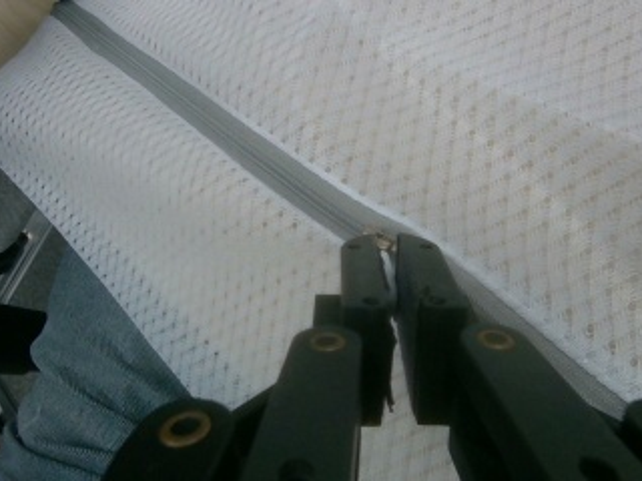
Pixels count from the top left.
Prompt: When you look at this picture and think about how far things are from the camera, which would you say is nearer, the spot at pixel (221, 309) or the spot at pixel (400, 273)?
Response: the spot at pixel (400, 273)

Prompt: From where the camera is, is the spot at pixel (578, 111) the more distant one compared to the spot at pixel (145, 247)?
Response: no

Prompt: Tell me if the spot at pixel (456, 25) is beyond 7.5 centimetres from the camera.
Response: yes

Prompt: What's the depth of the spot at pixel (125, 287) in this frame? (in cm) Roughly is fine. Don't use digits.
Response: twenty centimetres

Prompt: What depth does the camera see the spot at pixel (127, 179) at? (in cm) Roughly is fine. Don't use digits.
Response: twenty-one centimetres

Prompt: dist the spot at pixel (145, 247) to the spot at pixel (125, 287)? (in cm) Roughly is fine. Don't use digits.
Response: two centimetres

Prompt: Between the spot at pixel (127, 179) and the spot at pixel (456, 25), how far is it? (in cm) Roughly is fine. Don't use digits.
Response: sixteen centimetres

